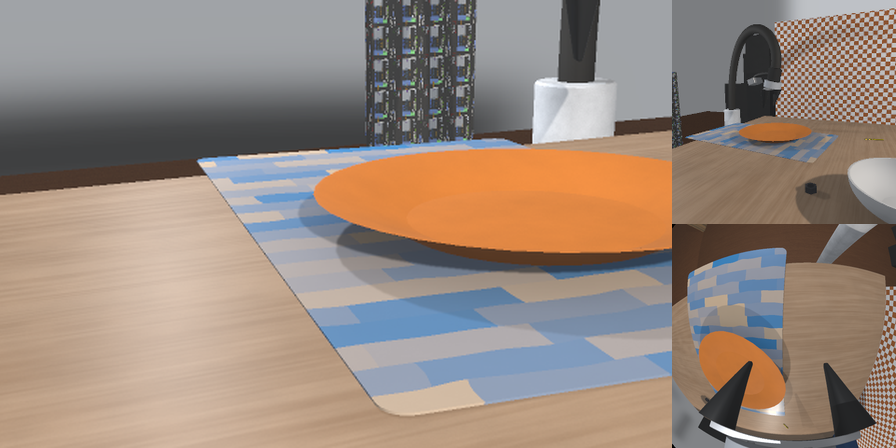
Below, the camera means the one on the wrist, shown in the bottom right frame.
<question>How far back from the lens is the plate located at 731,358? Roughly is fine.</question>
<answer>The plate located at 731,358 sits about 21 cm away.</answer>
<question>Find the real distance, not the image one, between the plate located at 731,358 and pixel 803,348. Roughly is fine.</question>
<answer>roughly 16 cm</answer>
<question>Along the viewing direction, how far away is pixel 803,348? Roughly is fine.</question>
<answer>About 18 cm.</answer>
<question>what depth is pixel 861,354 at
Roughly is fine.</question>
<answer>Approximately 18 cm.</answer>
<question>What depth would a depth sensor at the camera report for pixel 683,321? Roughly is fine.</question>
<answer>I'd say 20 cm.</answer>
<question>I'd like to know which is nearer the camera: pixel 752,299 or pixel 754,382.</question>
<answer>Pixel 752,299, by the look of it.</answer>
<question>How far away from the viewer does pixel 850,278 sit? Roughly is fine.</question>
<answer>Close to 13 cm.</answer>
